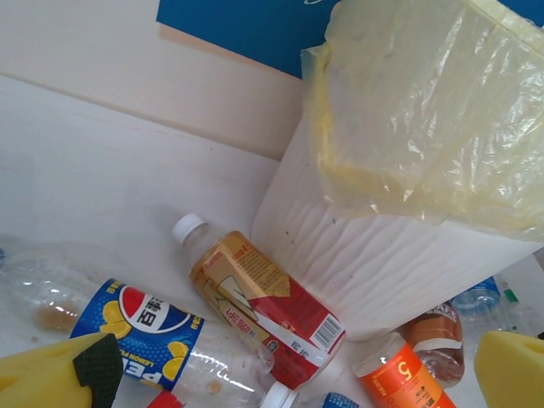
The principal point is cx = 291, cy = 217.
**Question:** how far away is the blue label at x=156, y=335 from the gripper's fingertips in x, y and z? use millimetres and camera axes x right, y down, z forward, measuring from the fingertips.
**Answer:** (-94, 46, 149)

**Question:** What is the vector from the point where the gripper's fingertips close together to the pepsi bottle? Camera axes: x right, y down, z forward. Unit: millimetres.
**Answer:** (-74, 60, 152)

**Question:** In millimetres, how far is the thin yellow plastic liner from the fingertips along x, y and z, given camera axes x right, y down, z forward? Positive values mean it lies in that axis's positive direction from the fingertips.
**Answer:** (78, -94, 92)

